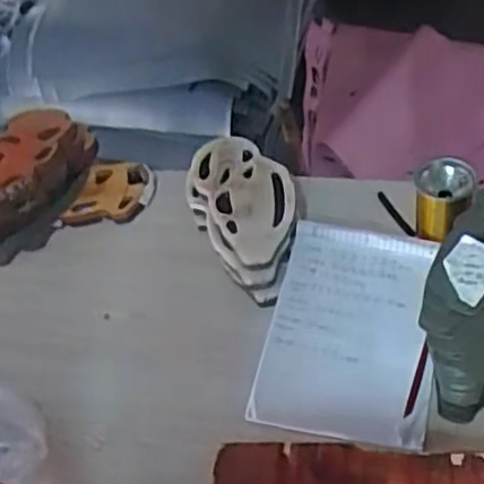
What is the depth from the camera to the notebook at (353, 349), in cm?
83.4
